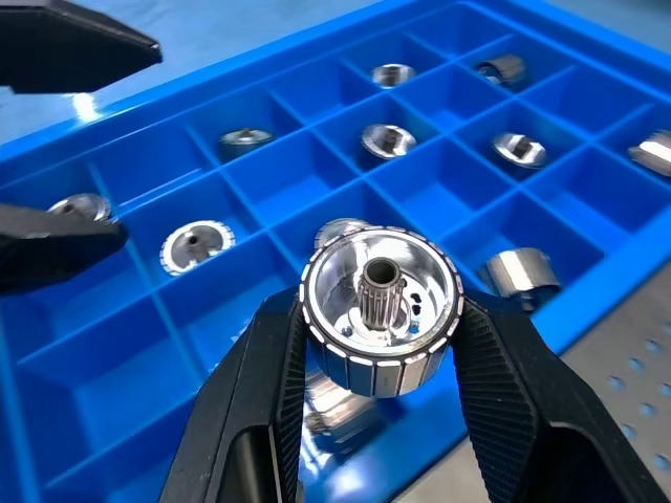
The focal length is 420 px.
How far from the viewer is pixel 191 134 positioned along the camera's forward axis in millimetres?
223

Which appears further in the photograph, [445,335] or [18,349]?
[18,349]

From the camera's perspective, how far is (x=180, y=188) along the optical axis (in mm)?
197

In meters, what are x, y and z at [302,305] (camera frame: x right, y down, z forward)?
(-0.006, 0.011, 0.088)

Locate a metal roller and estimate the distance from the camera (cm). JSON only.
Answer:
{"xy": [379, 298], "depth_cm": 8.6}

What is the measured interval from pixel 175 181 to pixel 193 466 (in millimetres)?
209

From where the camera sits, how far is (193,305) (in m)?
0.19

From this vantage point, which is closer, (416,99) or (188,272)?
(188,272)

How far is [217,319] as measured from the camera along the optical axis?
197 mm

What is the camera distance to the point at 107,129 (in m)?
0.20

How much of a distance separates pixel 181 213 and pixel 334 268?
0.13 m

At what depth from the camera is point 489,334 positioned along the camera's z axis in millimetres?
75

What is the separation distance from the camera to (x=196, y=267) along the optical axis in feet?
0.57

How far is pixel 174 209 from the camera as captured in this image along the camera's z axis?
202 mm

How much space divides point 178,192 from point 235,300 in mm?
58

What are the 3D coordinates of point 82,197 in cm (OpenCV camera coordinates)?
(-12.2, -2.7, 20.3)

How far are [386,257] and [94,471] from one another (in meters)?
0.12

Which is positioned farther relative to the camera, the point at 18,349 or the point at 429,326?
the point at 18,349
